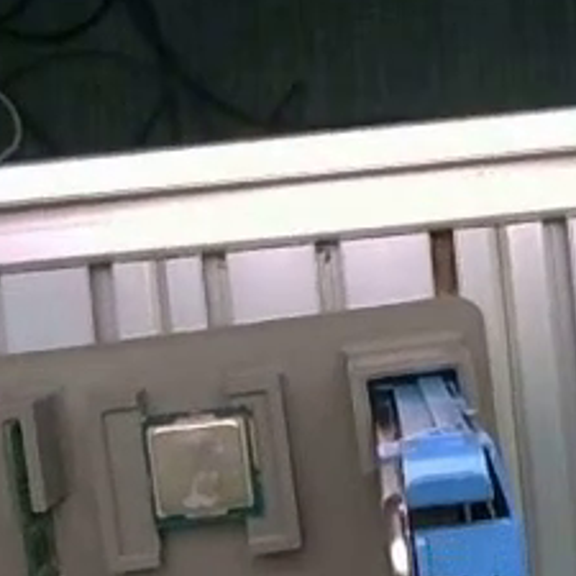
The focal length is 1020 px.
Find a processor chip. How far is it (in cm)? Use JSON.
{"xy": [203, 482], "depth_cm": 33.2}
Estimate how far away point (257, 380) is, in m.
0.34
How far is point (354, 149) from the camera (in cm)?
35.2
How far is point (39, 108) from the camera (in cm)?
118.3
